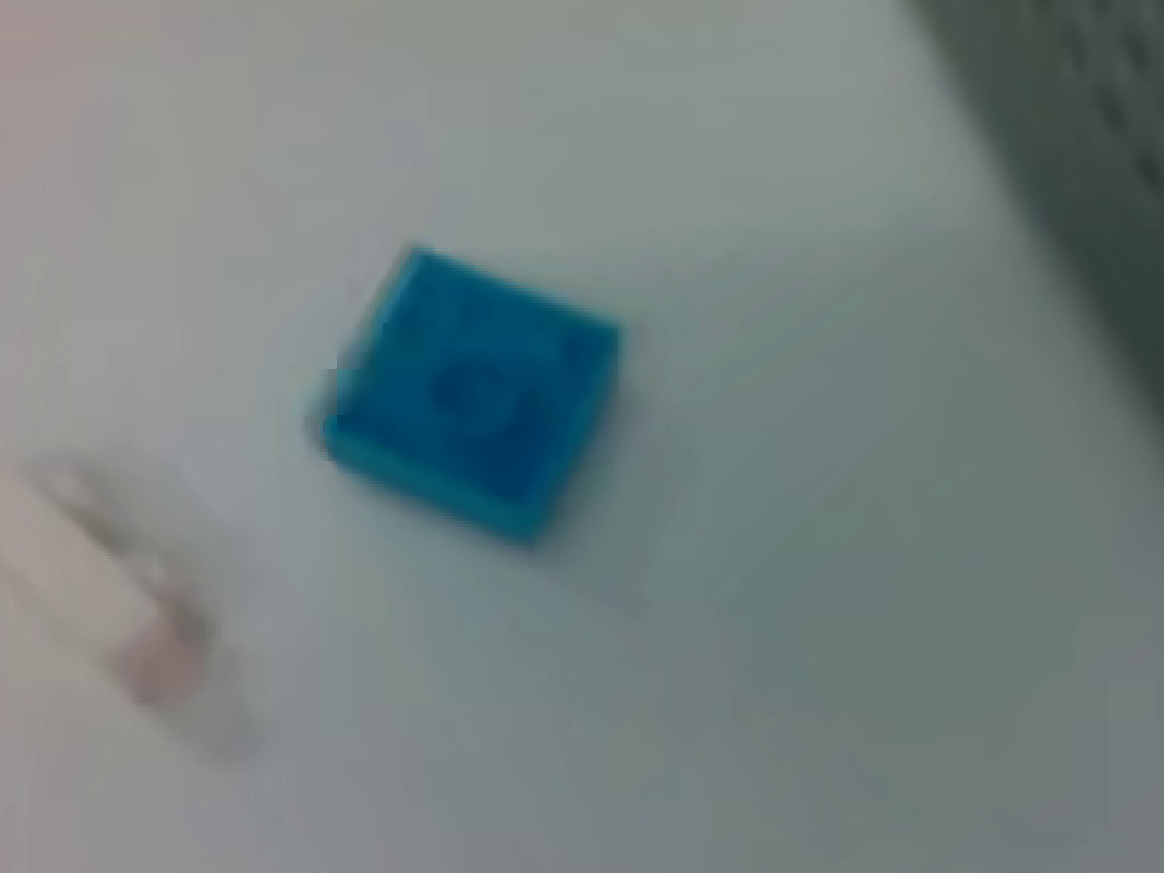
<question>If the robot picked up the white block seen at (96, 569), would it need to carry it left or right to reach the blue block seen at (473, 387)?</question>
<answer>Right.</answer>
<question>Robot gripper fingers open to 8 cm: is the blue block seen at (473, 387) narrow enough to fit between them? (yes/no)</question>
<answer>Yes.</answer>
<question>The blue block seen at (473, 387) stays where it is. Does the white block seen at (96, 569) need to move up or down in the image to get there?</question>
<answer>Up.</answer>
